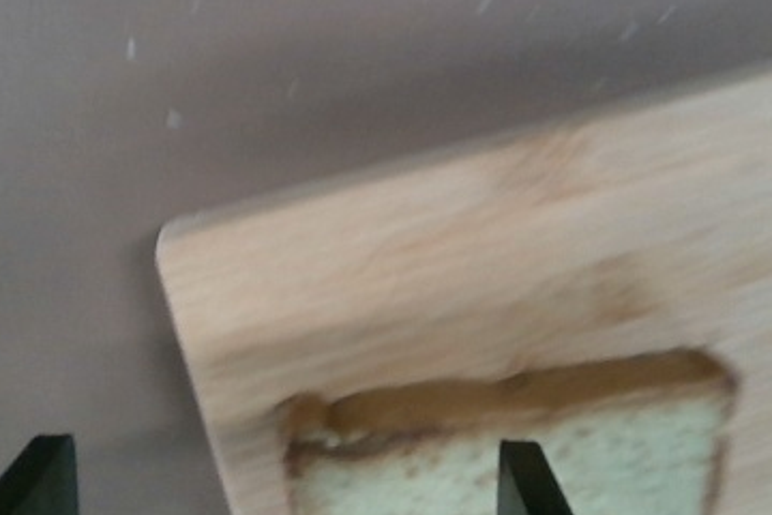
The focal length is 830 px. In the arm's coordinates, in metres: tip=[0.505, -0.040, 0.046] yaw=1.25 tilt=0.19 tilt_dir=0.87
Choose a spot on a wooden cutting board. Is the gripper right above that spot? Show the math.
Wooden cutting board: pixel (751, 217)
Going straight down, the gripper lands at: (273, 378)
Offset right in the picture ≈ 0.127 m
Offset up in the picture ≈ 0.035 m
Picture right, in the arm's axes = (cos(yaw), sin(yaw)) = (cos(1.25), sin(1.25)) = (0.315, 0.949)
Picture up, in the arm's axes = (-sin(yaw), cos(yaw)) = (-0.949, 0.315)
Move = offset right * picture right + offset up * picture up = 0.127 * (0.315, 0.949) + 0.035 * (-0.949, 0.315) = (0.007, 0.132) m
Target = tip + move = (0.505, -0.040) + (0.007, 0.132) = (0.512, 0.092) m
Distance to move = sqrt(0.007^2 + 0.132^2) = 0.132 m
Lined up (within 0.02 m)? 0.132 >= 0.02, so no
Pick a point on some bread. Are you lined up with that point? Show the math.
Bread: pixel (389, 464)
Going straight down, the gripper lands at: (273, 378)
Offset right in the picture ≈ 0.025 m
Offset up in the picture ≈ -0.015 m
Picture right, in the arm's axes = (cos(yaw), sin(yaw)) = (cos(1.25), sin(1.25)) = (0.315, 0.949)
Picture up, in the arm's axes = (-sin(yaw), cos(yaw)) = (-0.949, 0.315)
Move = offset right * picture right + offset up * picture up = 0.025 * (0.315, 0.949) + (-0.015) * (-0.949, 0.315) = (0.022, 0.019) m
Target = tip + move = (0.505, -0.040) + (0.022, 0.019) = (0.527, -0.021) m
Distance to move = sqrt(0.022^2 + 0.019^2) = 0.029 m
Lined up (within 0.02 m)? 0.029 >= 0.02, so no
